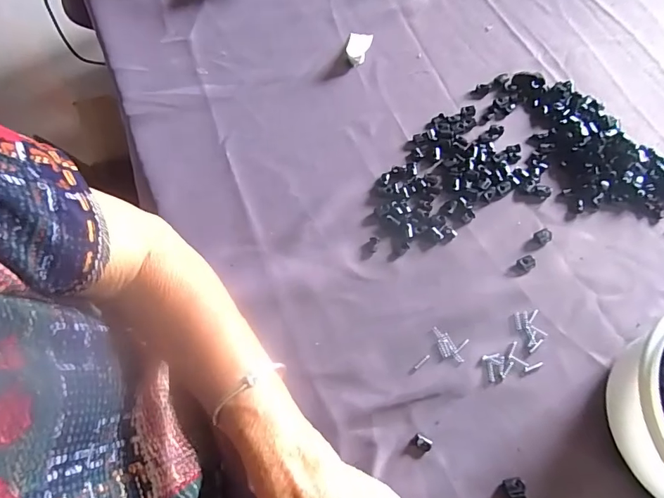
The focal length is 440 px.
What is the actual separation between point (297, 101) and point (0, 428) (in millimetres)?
400

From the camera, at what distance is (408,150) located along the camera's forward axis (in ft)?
1.497

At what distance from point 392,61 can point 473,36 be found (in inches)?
4.08

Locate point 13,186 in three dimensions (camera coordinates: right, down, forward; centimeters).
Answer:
(-15.4, -3.0, 21.2)

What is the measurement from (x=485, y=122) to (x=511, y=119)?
2.8cm

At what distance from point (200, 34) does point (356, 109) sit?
218 millimetres

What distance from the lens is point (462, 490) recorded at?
32.7cm

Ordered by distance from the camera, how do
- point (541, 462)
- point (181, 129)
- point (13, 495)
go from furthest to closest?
point (181, 129), point (541, 462), point (13, 495)

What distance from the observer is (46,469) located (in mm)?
218

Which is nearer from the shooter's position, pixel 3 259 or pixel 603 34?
pixel 3 259

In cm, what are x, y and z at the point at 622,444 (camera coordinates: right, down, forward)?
(22.1, 14.9, 33.4)

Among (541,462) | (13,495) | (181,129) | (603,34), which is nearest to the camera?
(13,495)

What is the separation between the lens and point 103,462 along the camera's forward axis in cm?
26.1

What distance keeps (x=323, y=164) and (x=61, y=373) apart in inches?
12.00

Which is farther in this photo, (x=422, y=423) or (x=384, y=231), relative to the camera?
(x=384, y=231)

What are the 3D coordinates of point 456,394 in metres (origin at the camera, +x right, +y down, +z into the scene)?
(0.101, 0.118, 0.357)

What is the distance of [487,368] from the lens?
364 millimetres

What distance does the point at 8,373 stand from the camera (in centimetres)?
20.4

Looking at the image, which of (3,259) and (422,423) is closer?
(3,259)

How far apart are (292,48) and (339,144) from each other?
14.9 centimetres

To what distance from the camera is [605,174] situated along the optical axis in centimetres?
42.7

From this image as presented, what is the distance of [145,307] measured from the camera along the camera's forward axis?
280 mm

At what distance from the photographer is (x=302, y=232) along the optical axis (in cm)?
42.0
